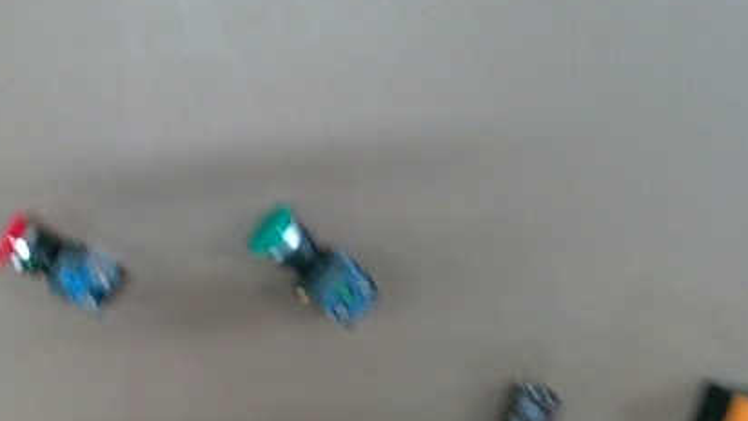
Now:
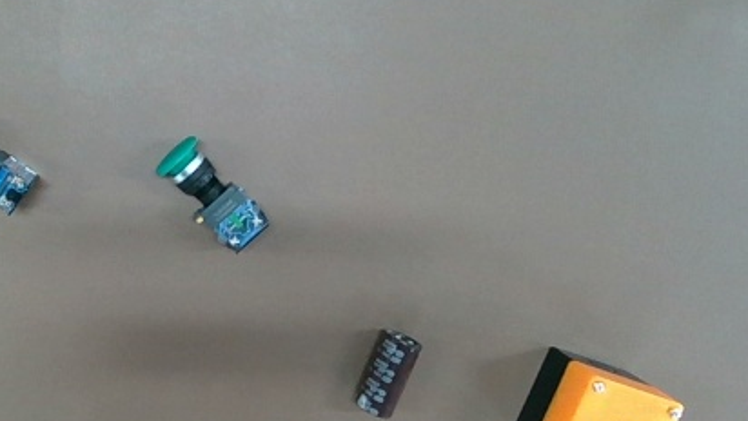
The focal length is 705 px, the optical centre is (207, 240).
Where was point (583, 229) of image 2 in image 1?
[735, 247]
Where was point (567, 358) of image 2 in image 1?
[728, 392]
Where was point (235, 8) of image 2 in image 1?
[312, 56]
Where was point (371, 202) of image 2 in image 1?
[487, 247]
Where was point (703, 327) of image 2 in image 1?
out of view
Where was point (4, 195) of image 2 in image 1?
[88, 293]
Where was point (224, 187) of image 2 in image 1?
[322, 253]
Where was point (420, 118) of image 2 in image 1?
[533, 149]
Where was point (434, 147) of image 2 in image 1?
[553, 179]
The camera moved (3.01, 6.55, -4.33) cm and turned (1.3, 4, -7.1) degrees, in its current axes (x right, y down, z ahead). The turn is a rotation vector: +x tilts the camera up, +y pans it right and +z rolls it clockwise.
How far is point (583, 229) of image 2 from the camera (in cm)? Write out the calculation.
In image 1: (735, 247)
Lens distortion: small
Without the rotation = (735, 247) rotated by (-1.3, -4, 7.1) degrees = (657, 322)
Disparity in y = 322 - 229 = 93 px
Pixels from centre = 322 - 240 = 82 px
Depth = (focal length * move down - pixels from centre * move ahead) / disparity = (705 * 6.55 - 82 * (-4.33)) / 93 = (4617.75 - (-355.06)) / 93 = 4972.81 / 93 = 53.5 cm
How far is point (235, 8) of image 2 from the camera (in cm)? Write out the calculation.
In image 1: (312, 56)
Lens distortion: small
Without the rotation = (312, 56) rotated by (-1.3, -4, 7.1) degrees = (282, 86)
Disparity in y = 86 - 8 = 78 px
Pixels from centre = 86 - 240 = -154 px
Depth = (focal length * move down - pixels from centre * move ahead) / disparity = (705 * 6.55 - (-154) * (-4.33)) / 78 = (4617.75 - 666.82) / 78 = 3950.93 / 78 = 50.7 cm
